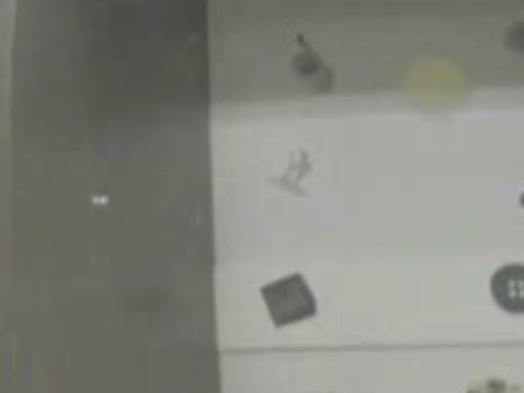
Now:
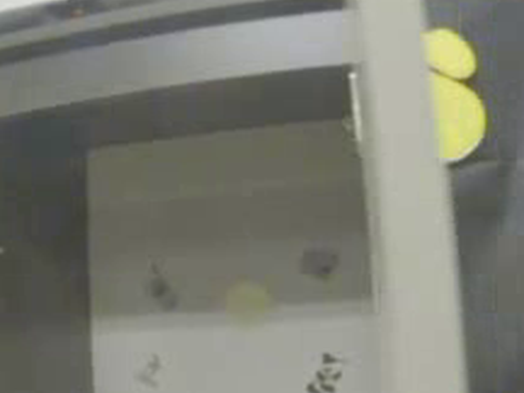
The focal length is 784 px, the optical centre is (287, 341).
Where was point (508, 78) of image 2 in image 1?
out of view
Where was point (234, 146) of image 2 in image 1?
out of view
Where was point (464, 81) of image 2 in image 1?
out of view
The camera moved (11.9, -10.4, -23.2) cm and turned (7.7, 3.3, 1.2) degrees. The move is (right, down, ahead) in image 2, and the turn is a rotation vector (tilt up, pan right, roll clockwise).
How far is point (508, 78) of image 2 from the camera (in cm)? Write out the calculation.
Same point in image 1: out of view, so can't triangulate
Estimated depth ~ 108.0 cm
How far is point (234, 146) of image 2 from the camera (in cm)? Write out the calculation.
Same point in image 1: out of view, so can't triangulate
Estimated depth ~ 84.0 cm
